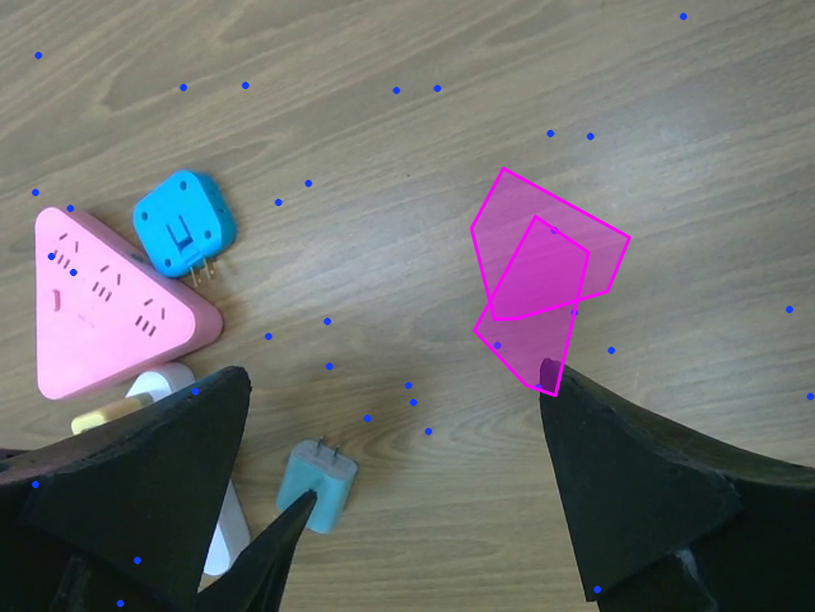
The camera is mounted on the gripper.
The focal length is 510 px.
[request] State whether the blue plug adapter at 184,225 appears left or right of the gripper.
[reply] Left
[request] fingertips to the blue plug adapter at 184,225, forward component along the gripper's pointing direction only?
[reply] 6.9 inches
